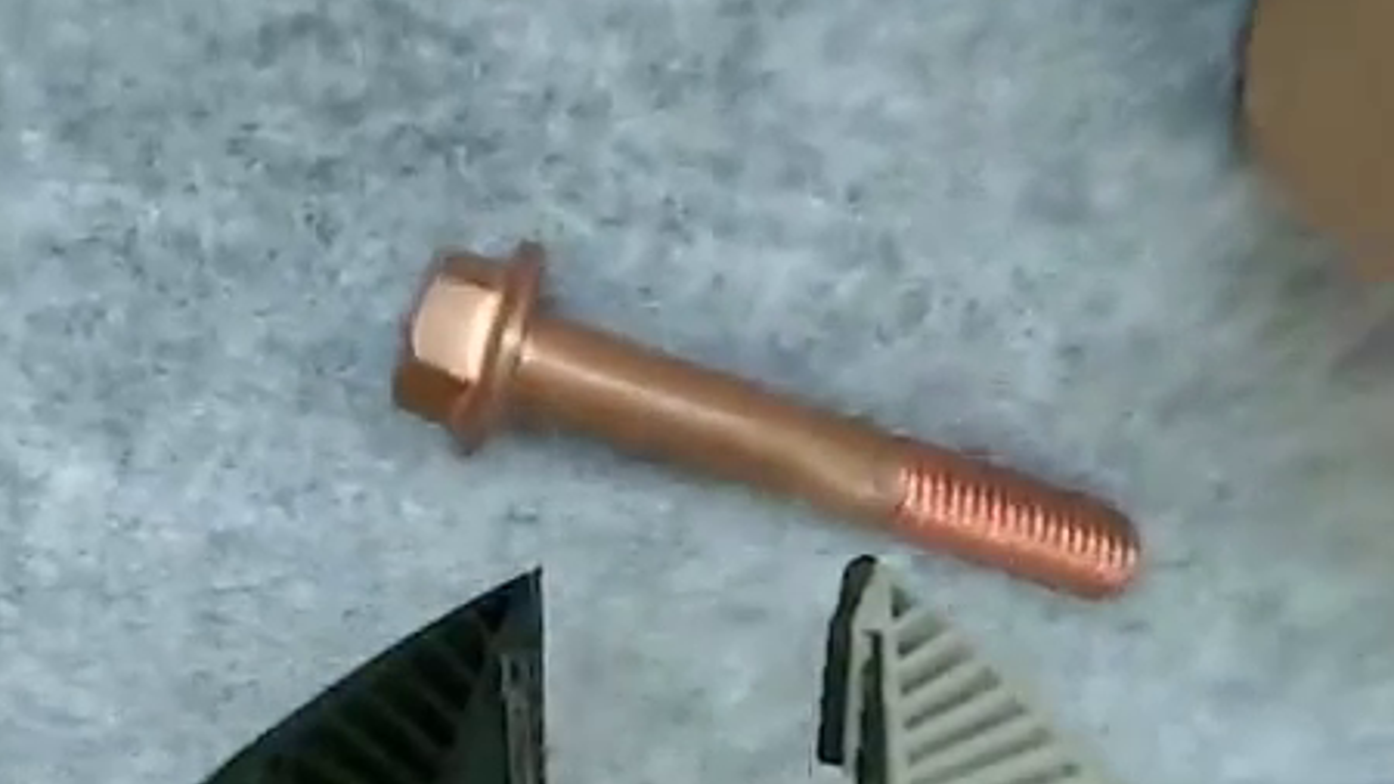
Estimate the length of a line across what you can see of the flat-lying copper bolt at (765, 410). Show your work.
Actual size ≈ 6.0 cm
Edge pixels: (407, 324), (1019, 471)
Size in pixels = √((1019 − 407)² + (471 − 324)²) = 629 px
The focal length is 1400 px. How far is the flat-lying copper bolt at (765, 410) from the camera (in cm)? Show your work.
Depth = focal length × actual size / size in pixels = 1400 × 6.0 / 629 = 13.4 cm
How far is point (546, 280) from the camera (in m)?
0.132
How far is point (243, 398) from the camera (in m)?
0.138
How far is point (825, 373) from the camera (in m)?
0.136
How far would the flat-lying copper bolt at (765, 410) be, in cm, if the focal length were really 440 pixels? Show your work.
Depth = focal length × actual size / size in pixels = 440 × 6.0 / 629 = 4.2 cm
